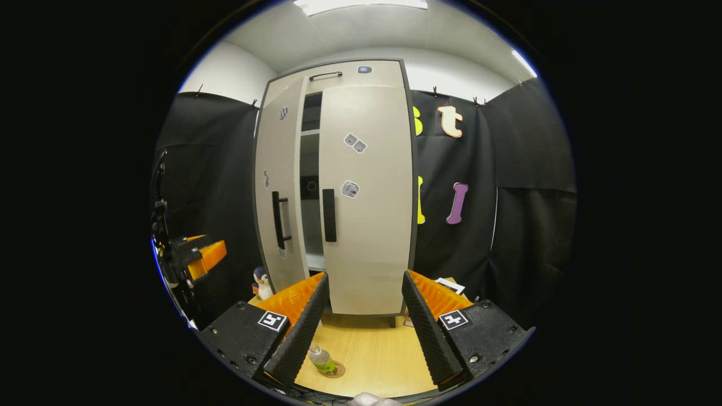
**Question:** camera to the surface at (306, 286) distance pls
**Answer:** 12.2 centimeters

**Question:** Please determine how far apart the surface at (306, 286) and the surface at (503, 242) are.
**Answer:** 131.1 centimeters

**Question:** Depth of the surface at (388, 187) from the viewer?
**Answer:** 42.8 centimeters

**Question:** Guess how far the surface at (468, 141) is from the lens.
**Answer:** 89.6 centimeters

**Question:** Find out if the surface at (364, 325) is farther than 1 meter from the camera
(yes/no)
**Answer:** no

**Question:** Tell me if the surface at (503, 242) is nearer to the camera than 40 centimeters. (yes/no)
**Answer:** no

